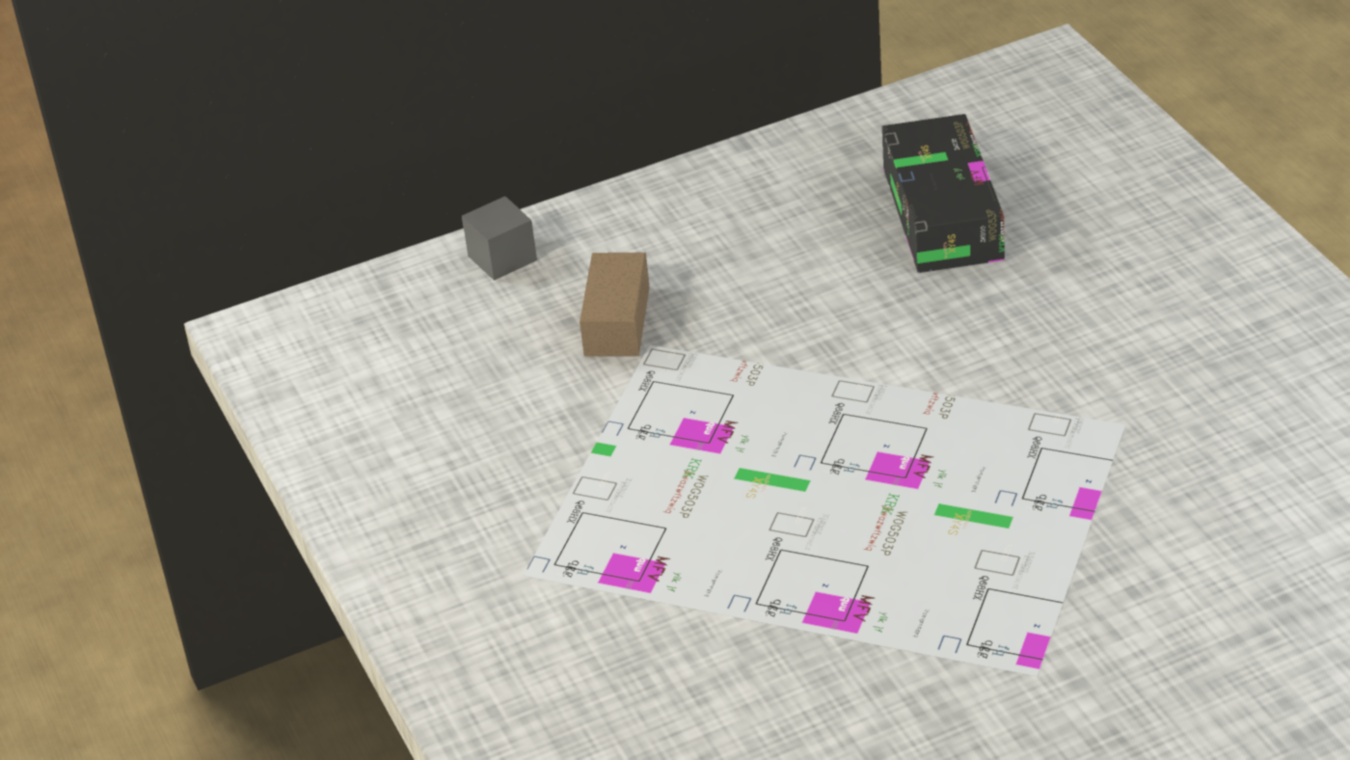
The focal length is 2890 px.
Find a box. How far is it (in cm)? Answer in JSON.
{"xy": [614, 304], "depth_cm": 177.0}
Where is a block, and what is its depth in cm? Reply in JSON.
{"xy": [499, 238], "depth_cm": 182.8}
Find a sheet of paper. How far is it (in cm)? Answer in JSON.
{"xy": [835, 507], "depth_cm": 165.7}
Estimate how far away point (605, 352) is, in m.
1.775
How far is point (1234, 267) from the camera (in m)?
1.796
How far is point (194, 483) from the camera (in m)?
2.320
